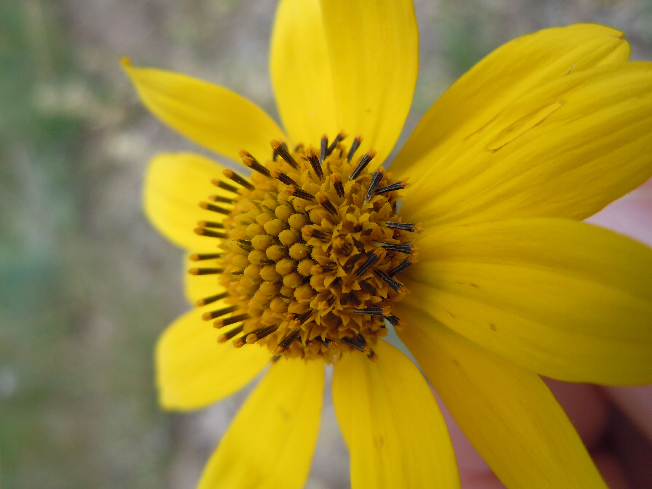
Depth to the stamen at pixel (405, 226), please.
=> The stamen at pixel (405, 226) sits about 3.4 cm away.
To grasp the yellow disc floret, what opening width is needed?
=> About 1.4 cm.
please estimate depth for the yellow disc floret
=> Estimated at 3.5 cm.
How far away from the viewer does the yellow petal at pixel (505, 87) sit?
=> The yellow petal at pixel (505, 87) sits about 3.4 cm away.
